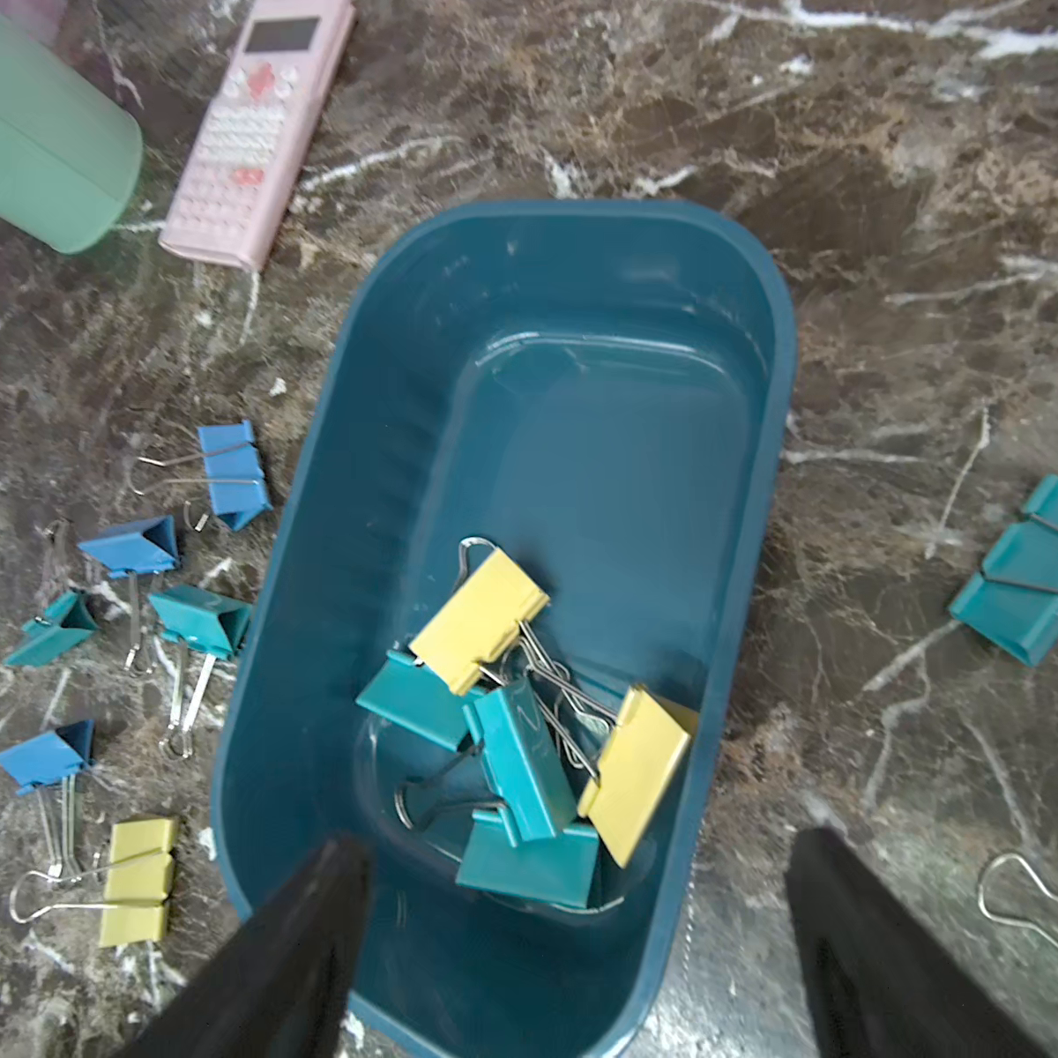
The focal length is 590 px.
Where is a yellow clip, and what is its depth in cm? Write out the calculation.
Position in the image: (643, 755)
Opposite edges: (601, 836), (666, 702)
Size in pixels = sqrt((666 - 601)**2 + (836 - 702)**2) = 149 px
Physical size ~ 5.1 cm
Distance = focal length * physical size / size in pixels = 590 * 5.1 / 149 = 20.2 cm
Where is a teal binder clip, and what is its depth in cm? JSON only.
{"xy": [61, 626], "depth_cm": 34.3}
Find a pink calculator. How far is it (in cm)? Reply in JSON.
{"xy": [261, 115], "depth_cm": 34.7}
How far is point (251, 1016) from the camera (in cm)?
6.4
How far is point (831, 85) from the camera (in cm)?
24.3
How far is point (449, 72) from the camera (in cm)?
32.3
